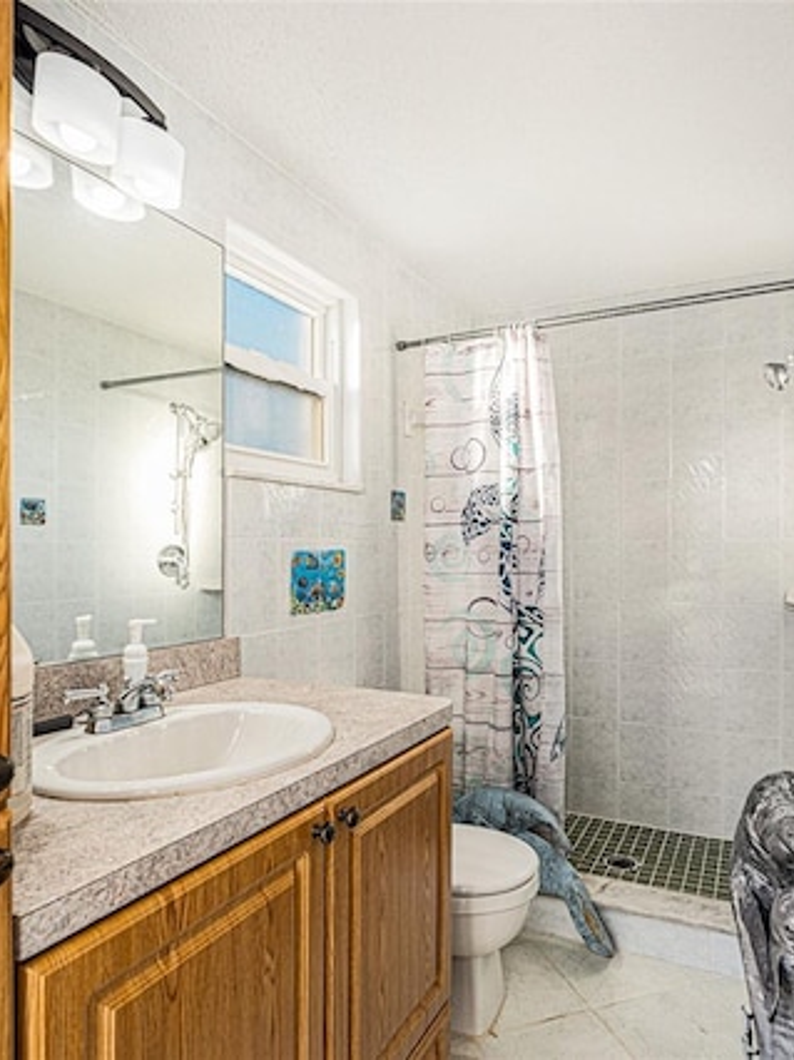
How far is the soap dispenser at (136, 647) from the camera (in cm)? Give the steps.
Opposite edges: (141, 618), (132, 685)
Actual size: about 13.6 cm
Size in the image = sqrt((141 - 132)^2 + (685 - 618)^2) = 68 px
Focal length: about 720 px
Distance from the camera = focal length * actual size / size in the image = 720 * 13.6 / 68 = 144.0 cm
